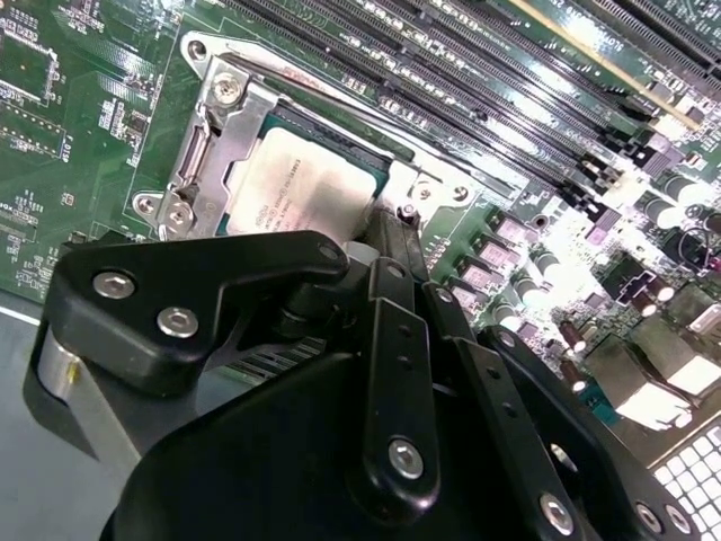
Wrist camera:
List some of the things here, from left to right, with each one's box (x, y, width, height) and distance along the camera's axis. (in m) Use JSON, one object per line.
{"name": "green motherboard", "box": [0, 0, 721, 362], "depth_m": 0.142}
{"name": "cylindrical capacitor", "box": [493, 303, 30, 29], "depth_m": 0.175}
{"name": "cylindrical capacitor", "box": [514, 277, 32, 31], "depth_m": 0.166}
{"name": "cylindrical capacitor", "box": [534, 252, 29, 32], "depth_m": 0.161}
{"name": "cylindrical capacitor", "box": [559, 321, 28, 32], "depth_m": 0.178}
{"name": "cylindrical capacitor", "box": [559, 360, 29, 33], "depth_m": 0.185}
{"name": "black RAM slot", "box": [579, 0, 142, 98], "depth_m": 0.128}
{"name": "cylindrical capacitor", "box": [631, 292, 26, 26], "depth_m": 0.166}
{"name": "cylindrical capacitor", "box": [644, 197, 39, 32], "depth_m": 0.150}
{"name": "cylindrical capacitor", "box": [647, 277, 28, 25], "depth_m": 0.161}
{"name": "cylindrical capacitor", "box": [662, 175, 45, 31], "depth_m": 0.146}
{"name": "cylindrical capacitor", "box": [703, 213, 18, 23], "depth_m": 0.159}

